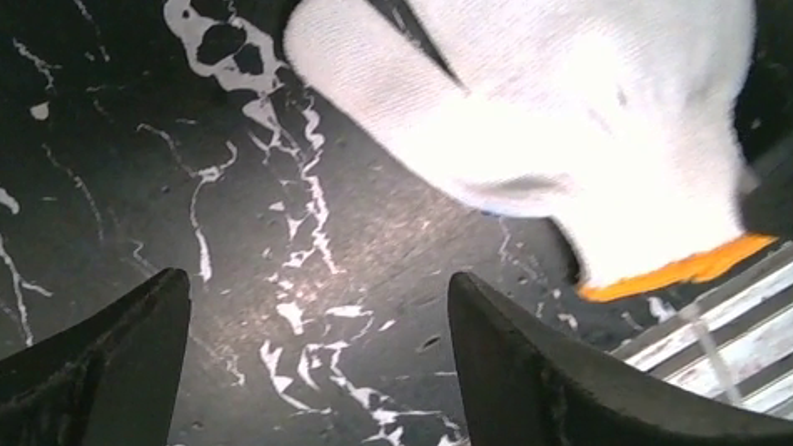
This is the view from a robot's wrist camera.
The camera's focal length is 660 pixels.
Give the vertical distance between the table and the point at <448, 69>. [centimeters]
0.0 cm
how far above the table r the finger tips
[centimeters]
8.1 cm
